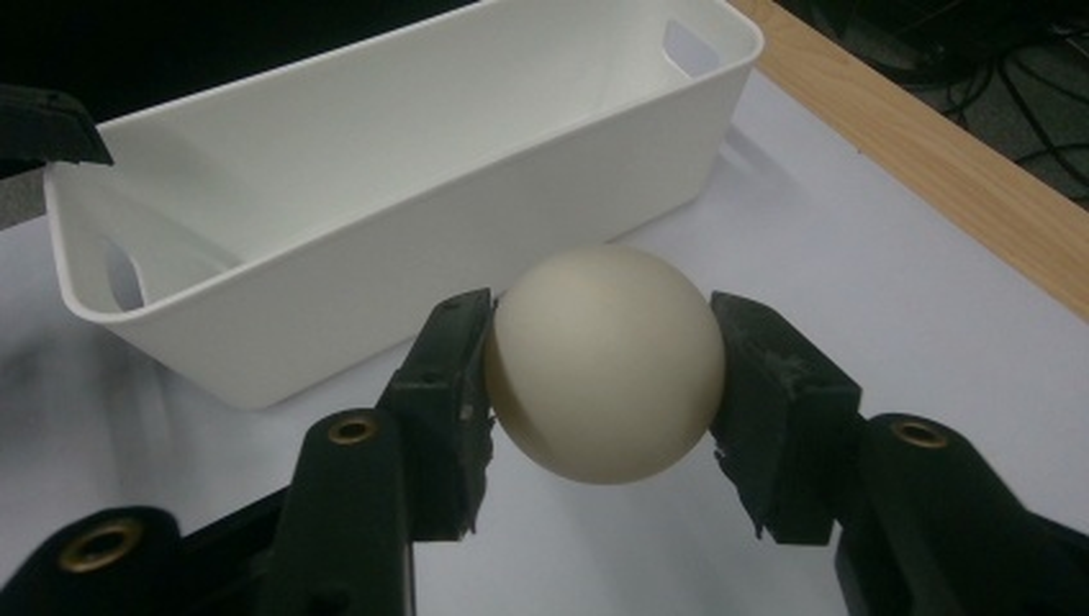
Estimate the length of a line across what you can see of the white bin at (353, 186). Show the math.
True span ~ 25.8 cm
Opposite edges: (68, 302), (743, 85)
Span in the image = sqrt((743 - 68)**2 + (302 - 85)**2) = 709 px
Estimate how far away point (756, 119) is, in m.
0.350
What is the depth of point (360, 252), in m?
0.198
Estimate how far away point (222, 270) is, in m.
0.280
